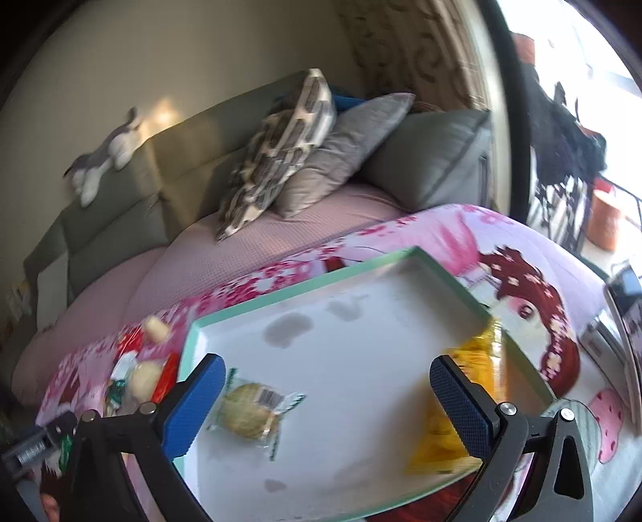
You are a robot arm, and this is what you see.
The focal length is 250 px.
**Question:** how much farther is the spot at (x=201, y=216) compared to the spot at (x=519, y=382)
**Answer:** Approximately 70.9 cm.

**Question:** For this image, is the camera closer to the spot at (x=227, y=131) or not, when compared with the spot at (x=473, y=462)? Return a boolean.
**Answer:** False

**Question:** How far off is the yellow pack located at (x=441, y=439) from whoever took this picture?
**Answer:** Approximately 12.1 cm.

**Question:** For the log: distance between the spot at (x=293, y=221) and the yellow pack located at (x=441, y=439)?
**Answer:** Approximately 45.3 cm.

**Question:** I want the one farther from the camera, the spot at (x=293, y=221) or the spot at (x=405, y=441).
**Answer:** The spot at (x=293, y=221).

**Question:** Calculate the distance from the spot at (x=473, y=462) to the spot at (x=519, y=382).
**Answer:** Approximately 7.1 cm.

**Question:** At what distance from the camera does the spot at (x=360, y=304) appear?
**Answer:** Approximately 26.8 cm.

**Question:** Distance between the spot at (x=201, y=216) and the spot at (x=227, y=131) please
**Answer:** Approximately 36.9 cm.

